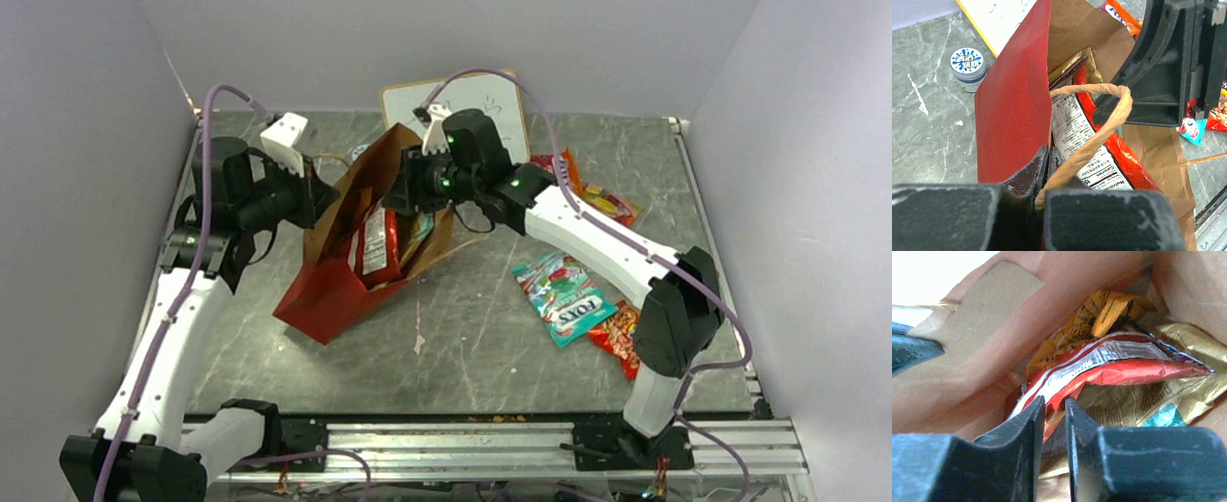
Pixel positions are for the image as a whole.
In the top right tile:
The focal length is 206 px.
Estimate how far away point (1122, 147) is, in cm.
21.1
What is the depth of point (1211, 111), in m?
0.52
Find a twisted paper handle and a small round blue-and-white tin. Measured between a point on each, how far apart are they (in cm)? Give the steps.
Twisted paper handle: at (1093, 144), depth ~ 8.4 cm
Small round blue-and-white tin: at (968, 63), depth ~ 38.4 cm
Difference in the image plane ~ 22.5 cm
Depth difference = 38.4 - 8.4 = 30.0 cm
Straight-line distance = sqrt(difference in the image plane**2 + depth difference**2) = sqrt(22.5**2 + 30.0**2) = 37.5 cm
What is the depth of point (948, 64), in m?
0.45
